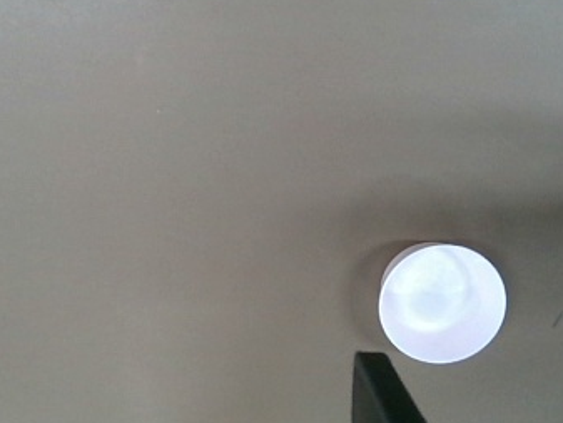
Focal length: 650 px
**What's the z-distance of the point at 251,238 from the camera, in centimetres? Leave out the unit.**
66.5

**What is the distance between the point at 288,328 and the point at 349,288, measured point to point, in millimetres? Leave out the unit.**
77

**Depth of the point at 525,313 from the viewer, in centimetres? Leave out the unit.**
70.4

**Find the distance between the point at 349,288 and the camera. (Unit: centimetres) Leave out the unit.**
68.6

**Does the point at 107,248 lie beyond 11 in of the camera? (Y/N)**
Y

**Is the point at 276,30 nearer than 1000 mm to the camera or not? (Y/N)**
Y

